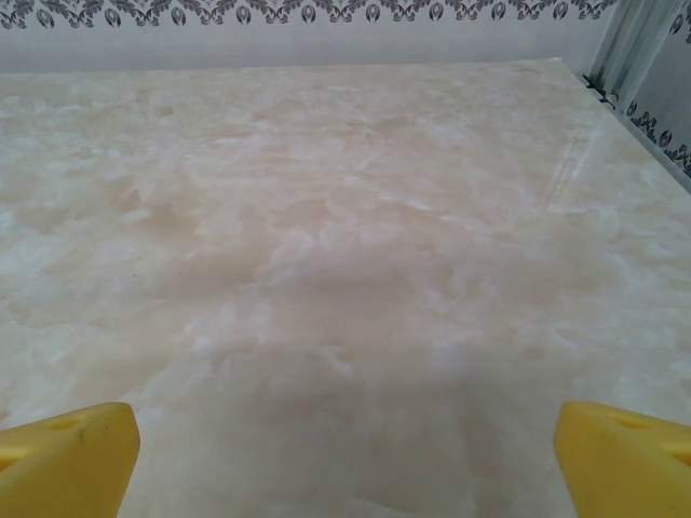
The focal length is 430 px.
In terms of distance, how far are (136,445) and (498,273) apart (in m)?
0.192

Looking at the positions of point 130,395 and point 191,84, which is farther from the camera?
point 191,84

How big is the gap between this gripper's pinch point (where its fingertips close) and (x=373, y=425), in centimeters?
8.8

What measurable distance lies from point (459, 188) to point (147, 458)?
0.231 m

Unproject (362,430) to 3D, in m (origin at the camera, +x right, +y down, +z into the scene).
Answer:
(0.007, 0.068, 0.173)

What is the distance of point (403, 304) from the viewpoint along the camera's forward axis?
216 millimetres

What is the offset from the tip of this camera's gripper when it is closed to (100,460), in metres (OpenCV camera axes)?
(-0.048, 0.002, -0.013)

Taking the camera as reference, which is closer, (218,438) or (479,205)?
(218,438)

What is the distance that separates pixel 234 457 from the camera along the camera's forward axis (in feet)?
0.543

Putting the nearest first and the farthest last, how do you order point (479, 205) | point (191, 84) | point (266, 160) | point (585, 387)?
point (585, 387) < point (479, 205) < point (266, 160) < point (191, 84)

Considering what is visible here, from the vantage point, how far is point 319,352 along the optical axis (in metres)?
0.197

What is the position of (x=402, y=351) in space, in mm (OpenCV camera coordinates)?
(26, 41, 198)

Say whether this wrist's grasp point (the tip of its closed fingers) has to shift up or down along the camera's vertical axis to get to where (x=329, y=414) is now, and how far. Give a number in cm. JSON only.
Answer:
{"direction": "down", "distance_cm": 2.8}

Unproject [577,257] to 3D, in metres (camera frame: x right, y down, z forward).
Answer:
(0.132, -0.004, 0.240)

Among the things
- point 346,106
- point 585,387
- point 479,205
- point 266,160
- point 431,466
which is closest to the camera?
point 431,466

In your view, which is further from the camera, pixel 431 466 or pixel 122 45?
pixel 122 45

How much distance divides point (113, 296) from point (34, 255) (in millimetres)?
64

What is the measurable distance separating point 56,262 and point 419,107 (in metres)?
0.286

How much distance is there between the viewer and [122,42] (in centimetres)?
39.9

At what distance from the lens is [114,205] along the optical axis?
0.880ft

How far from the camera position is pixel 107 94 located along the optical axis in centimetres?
37.1

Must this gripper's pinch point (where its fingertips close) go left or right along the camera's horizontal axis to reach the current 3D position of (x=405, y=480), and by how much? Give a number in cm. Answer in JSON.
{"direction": "right", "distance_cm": 2.2}

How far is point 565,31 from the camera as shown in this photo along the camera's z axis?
41.5 cm

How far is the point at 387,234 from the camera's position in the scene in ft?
0.826

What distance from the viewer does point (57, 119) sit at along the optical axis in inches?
13.47

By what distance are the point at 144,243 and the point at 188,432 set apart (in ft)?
0.398

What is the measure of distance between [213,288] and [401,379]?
0.107 meters
